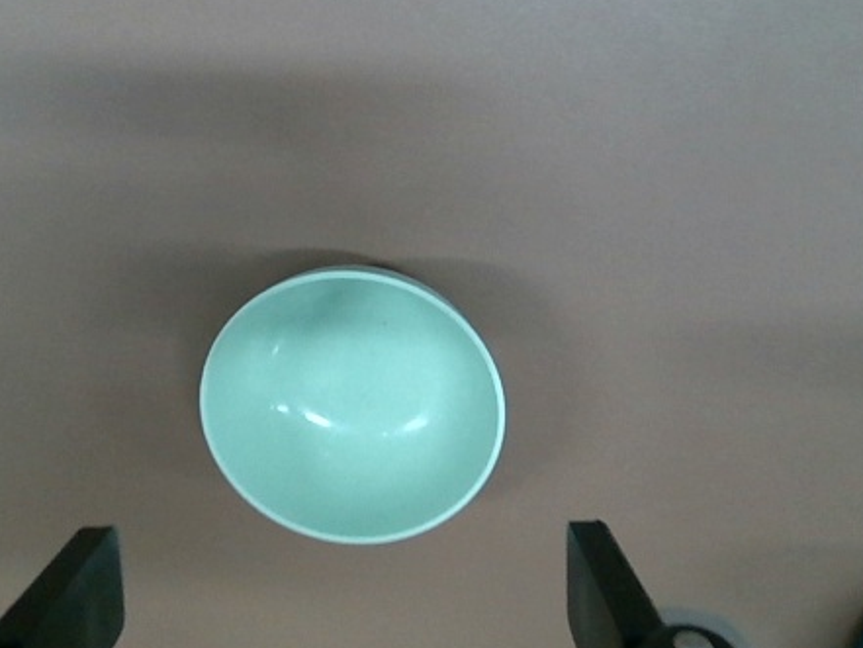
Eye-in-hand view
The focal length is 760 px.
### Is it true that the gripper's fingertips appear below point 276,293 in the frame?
yes

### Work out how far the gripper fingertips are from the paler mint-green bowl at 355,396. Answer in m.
0.221 meters

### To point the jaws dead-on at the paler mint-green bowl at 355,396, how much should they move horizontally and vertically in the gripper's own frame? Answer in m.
left by 0.008 meters; down by 0.036 meters

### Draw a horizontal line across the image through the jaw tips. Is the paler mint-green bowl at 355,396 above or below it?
above

